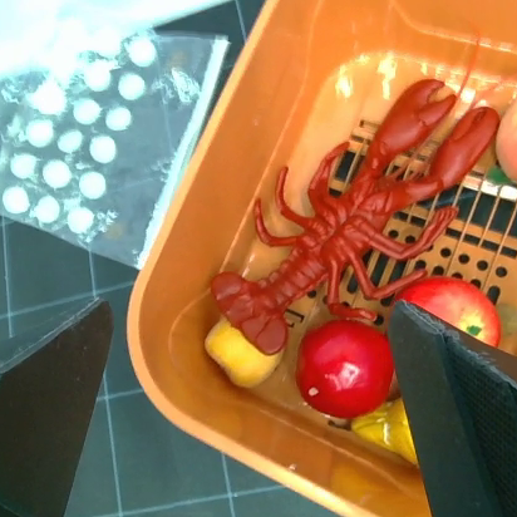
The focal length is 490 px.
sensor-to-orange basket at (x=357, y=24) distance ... 44 centimetres.
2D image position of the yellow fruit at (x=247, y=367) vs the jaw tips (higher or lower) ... Lower.
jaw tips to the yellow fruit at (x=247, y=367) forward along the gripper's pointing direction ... 10 centimetres.
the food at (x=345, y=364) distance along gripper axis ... 8 centimetres.
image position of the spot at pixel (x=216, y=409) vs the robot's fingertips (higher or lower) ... Lower.
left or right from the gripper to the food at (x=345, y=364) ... Right.
